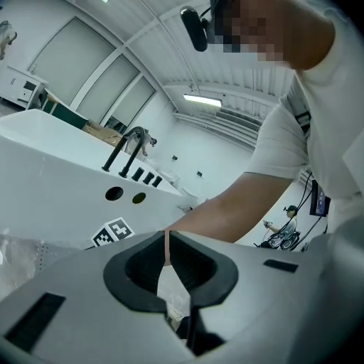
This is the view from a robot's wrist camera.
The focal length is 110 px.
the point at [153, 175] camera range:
0.7 m.
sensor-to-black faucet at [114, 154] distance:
0.4 m.
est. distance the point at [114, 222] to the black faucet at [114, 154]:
0.3 m.
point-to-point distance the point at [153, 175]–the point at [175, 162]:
3.2 m.
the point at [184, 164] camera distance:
3.7 m.
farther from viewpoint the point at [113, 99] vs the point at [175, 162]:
The point at [175, 162].
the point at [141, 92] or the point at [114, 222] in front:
The point at [114, 222].
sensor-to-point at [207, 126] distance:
3.3 m.
